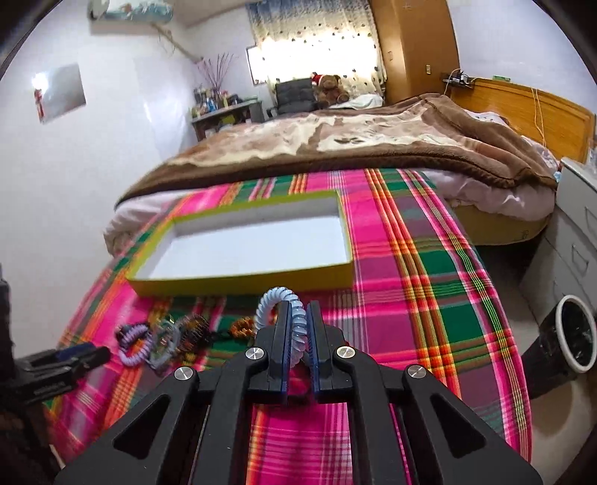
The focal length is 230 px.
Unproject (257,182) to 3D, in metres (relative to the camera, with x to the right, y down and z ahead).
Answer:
(-0.082, -0.141, 0.461)

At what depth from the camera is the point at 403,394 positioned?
0.197ft

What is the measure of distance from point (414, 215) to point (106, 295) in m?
0.48

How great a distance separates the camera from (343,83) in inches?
78.84

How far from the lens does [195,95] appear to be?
6.800 ft

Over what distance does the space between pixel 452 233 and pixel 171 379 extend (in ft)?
1.00

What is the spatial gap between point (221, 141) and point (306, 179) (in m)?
0.97

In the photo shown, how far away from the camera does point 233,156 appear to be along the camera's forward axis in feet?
2.89

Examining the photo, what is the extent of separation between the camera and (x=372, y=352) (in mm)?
161

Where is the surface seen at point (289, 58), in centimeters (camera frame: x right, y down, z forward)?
(-8.3, -215.9, 190.9)

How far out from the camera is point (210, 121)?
2234 mm

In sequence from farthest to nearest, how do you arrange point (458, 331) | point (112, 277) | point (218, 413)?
1. point (112, 277)
2. point (458, 331)
3. point (218, 413)

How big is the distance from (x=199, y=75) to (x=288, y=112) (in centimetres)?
127.5

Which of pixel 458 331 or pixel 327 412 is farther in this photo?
pixel 458 331

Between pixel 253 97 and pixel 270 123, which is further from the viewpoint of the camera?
pixel 253 97

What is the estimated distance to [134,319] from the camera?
22.4cm

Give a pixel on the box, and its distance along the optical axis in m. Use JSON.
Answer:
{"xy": [239, 276], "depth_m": 0.209}

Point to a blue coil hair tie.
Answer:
(295,310)

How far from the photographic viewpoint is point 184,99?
1902mm
